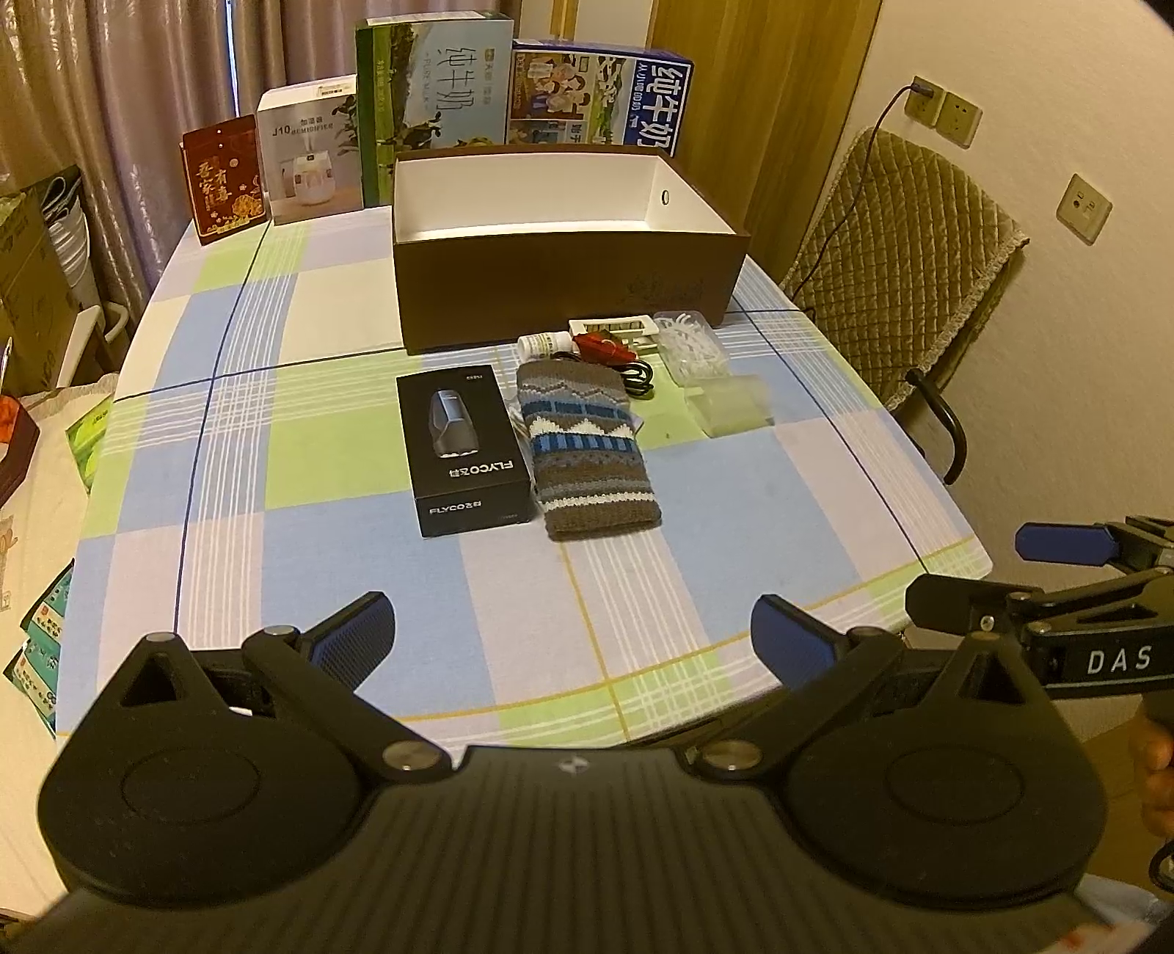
Operator: If you moved each item into the custom-cut foam slot meant for the other, which would drop in easily, the brown box at (x=511, y=240) or the black FLYCO carton at (x=470, y=478)?
Robot: The black FLYCO carton.
Operator: If this photo were rotated a quarter turn anticlockwise, which part would the red packet at (x=221, y=166) end up in, bottom or top?
Robot: Bottom.
Operator: For a close-range photo scan at the same distance, which of the brown box at (x=511, y=240) or the black FLYCO carton at (x=470, y=478) would take fewer shots to cover completely?
Robot: The black FLYCO carton.
